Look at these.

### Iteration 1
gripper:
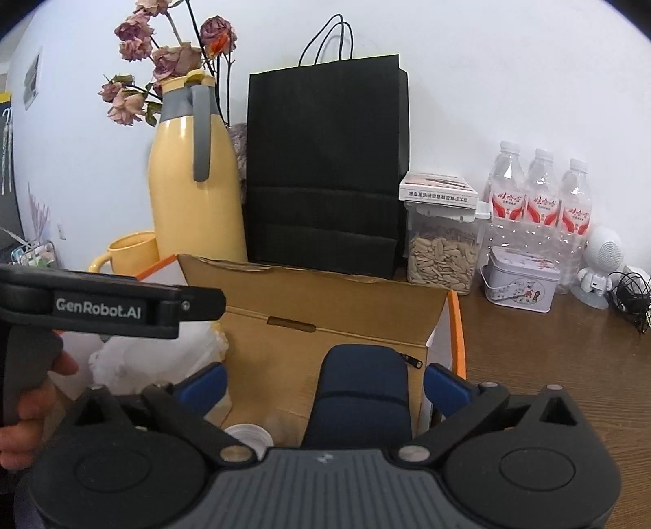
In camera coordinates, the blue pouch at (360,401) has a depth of 0.201 meters.
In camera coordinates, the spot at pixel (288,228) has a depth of 0.481 meters.

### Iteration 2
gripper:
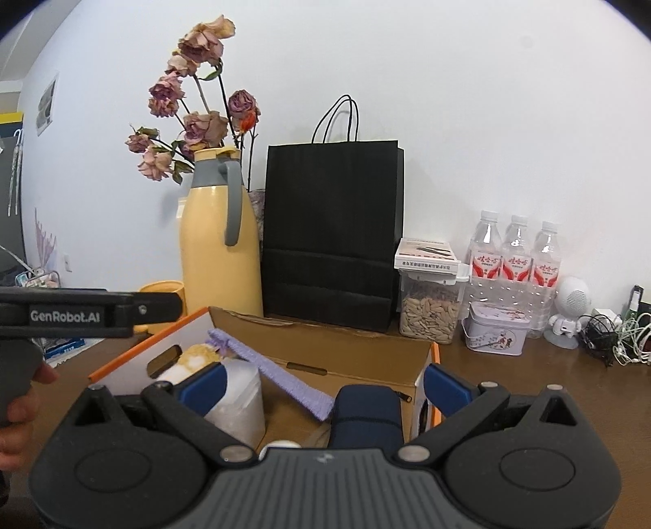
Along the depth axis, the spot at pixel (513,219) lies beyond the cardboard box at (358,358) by 0.094 meters.
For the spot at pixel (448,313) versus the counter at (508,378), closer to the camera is the counter at (508,378).
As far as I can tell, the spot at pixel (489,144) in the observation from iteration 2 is 0.470 meters from the camera.
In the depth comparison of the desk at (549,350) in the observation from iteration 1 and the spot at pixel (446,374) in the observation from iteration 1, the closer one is the spot at pixel (446,374) in the observation from iteration 1.

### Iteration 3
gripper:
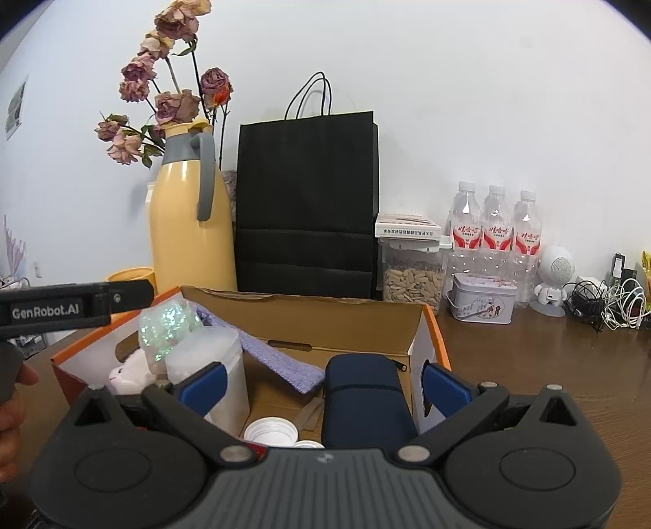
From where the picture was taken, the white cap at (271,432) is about 0.214 meters away.

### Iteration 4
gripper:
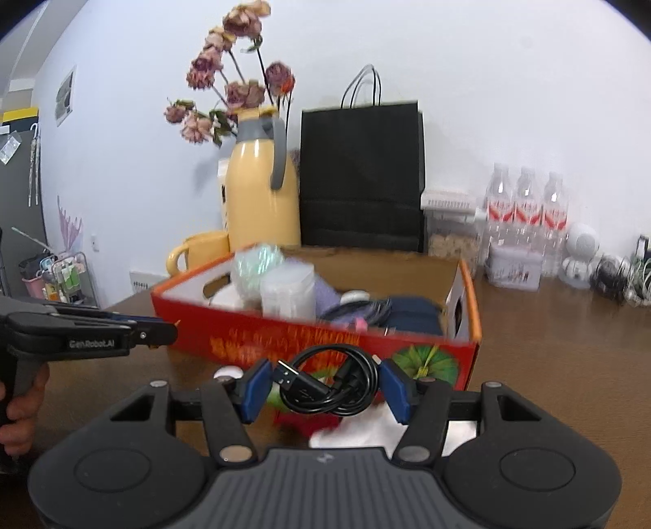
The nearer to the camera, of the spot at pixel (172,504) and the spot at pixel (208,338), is the spot at pixel (172,504).

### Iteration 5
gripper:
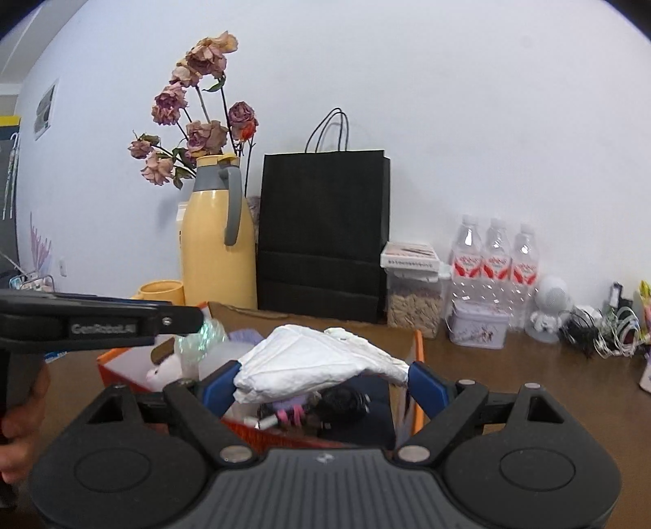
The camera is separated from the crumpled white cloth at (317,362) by 0.126 meters.
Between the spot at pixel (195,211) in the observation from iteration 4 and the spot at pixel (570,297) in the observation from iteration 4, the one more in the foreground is the spot at pixel (570,297) in the observation from iteration 4.

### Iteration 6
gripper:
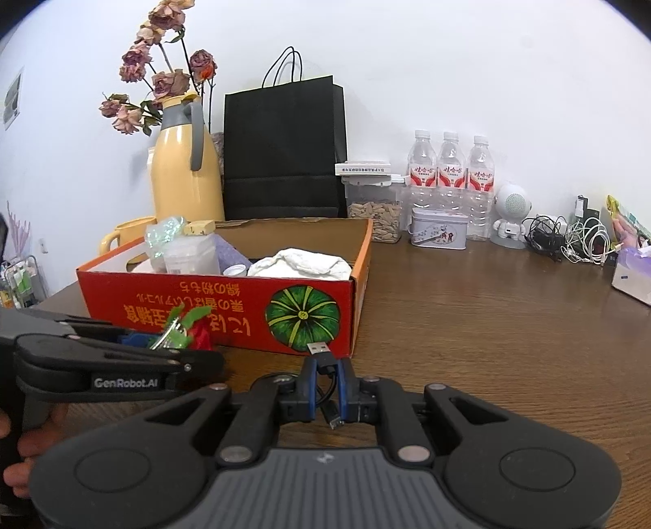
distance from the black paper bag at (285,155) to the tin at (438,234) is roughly 0.334 meters
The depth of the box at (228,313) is 0.244 meters.
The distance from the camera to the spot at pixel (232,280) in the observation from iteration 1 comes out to 0.342 meters.
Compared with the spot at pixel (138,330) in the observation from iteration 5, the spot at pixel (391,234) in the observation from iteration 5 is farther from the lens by 0.512 meters.
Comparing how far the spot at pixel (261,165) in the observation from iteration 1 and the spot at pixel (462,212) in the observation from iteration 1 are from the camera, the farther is the spot at pixel (261,165) in the observation from iteration 1.
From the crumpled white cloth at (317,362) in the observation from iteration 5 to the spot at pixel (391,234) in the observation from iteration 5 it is 0.549 meters.
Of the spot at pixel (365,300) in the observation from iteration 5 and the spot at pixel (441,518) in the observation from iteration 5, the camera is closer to the spot at pixel (441,518) in the observation from iteration 5.
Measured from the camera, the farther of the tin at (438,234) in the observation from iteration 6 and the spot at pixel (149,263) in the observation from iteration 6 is the tin at (438,234) in the observation from iteration 6.
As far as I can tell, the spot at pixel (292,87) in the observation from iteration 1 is 0.385 meters from the camera.
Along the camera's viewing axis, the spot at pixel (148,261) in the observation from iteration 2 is 0.890 meters out.
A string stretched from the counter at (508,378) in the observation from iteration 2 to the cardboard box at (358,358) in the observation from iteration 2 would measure 0.235 meters.
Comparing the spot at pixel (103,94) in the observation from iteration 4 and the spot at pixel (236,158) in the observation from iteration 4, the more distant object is the spot at pixel (103,94) in the observation from iteration 4.
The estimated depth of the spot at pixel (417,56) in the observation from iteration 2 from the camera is 0.453 meters.
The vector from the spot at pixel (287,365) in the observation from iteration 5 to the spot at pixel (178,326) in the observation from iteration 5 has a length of 0.068 meters.
